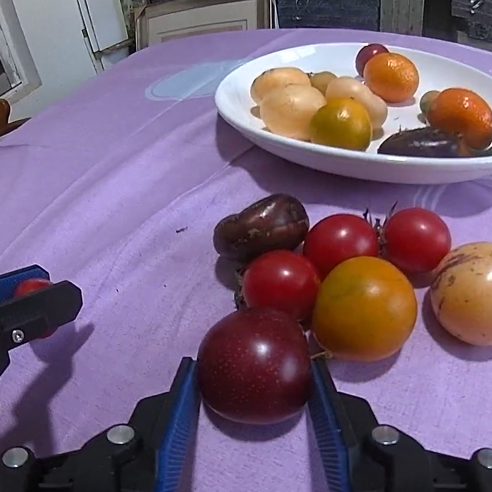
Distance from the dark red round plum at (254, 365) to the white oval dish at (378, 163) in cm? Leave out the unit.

11.9

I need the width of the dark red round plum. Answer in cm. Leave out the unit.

3.7

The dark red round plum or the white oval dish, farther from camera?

white oval dish

